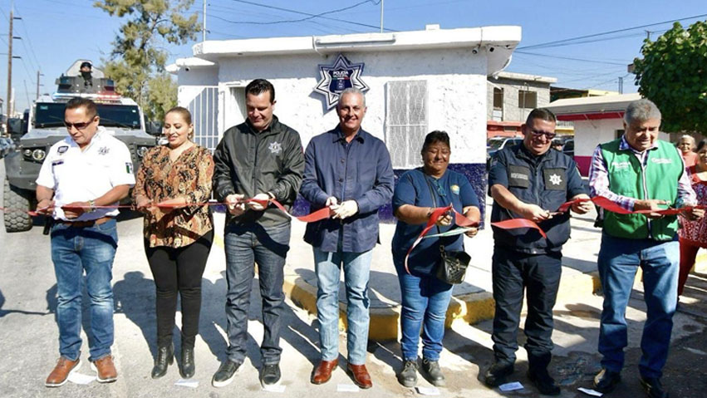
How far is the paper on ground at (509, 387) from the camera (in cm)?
365.6
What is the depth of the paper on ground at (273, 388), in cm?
359.6
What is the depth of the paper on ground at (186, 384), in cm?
364.3
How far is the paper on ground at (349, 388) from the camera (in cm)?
361.6
